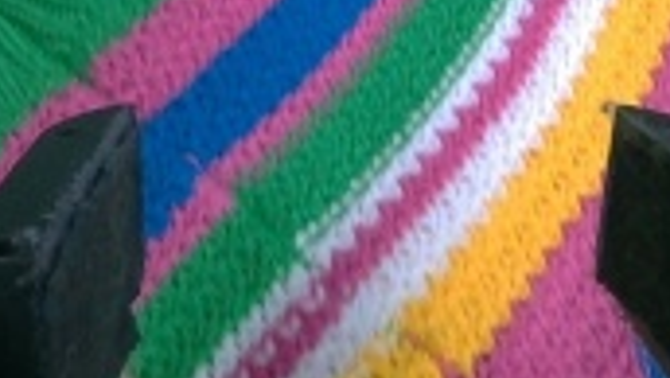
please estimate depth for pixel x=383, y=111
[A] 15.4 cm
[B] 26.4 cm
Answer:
[A]
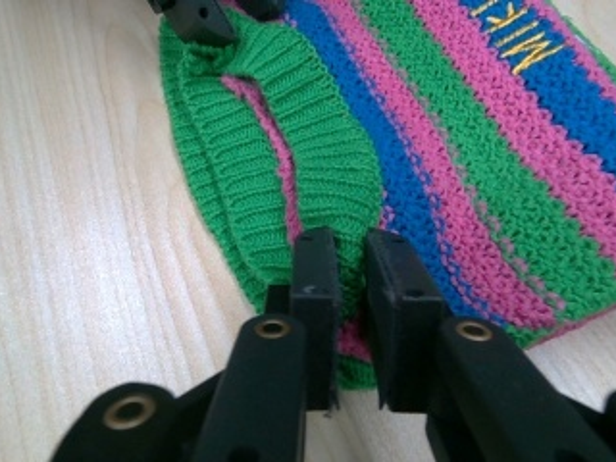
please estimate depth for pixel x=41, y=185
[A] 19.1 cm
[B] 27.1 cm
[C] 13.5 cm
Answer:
[C]
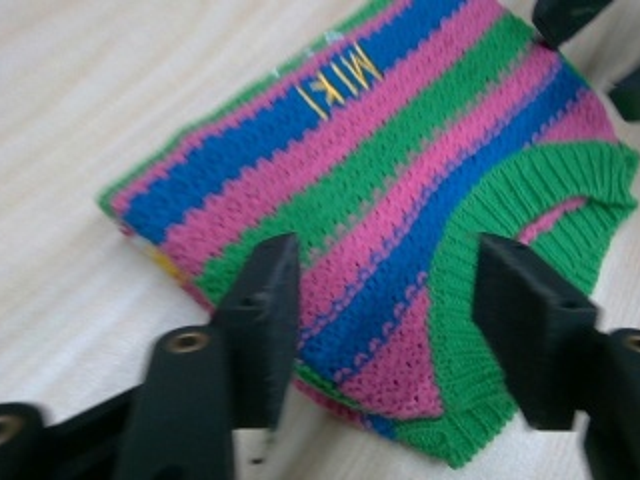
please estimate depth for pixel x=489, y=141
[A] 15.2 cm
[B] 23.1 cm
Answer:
[A]
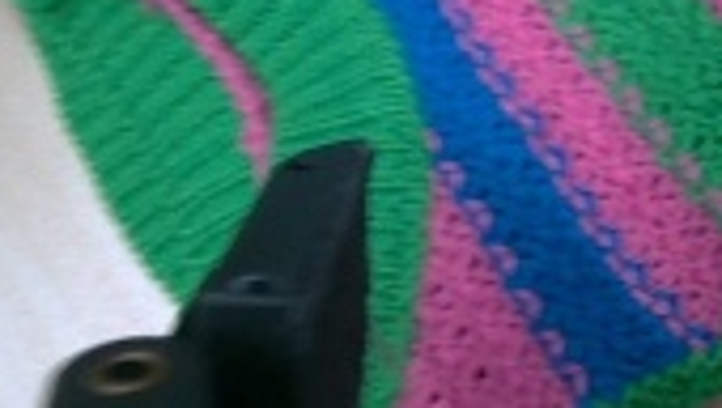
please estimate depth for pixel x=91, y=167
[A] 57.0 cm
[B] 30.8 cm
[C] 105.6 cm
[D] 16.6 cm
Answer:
[D]
